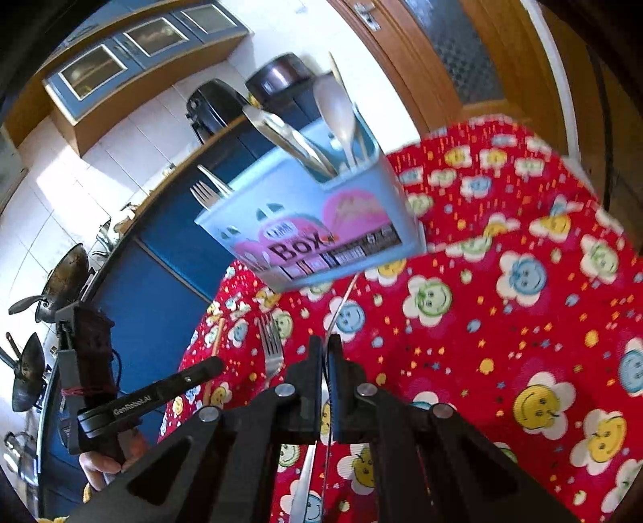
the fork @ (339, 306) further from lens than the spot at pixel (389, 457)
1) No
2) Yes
2)
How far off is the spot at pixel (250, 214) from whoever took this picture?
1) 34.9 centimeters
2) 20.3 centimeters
2)
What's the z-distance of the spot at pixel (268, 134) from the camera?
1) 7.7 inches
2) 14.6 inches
1)
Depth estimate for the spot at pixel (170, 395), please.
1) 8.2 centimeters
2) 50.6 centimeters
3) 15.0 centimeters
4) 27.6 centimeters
3)
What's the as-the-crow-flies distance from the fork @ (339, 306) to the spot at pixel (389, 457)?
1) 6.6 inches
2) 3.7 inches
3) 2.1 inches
1)
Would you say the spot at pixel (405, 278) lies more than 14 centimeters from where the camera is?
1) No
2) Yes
2)
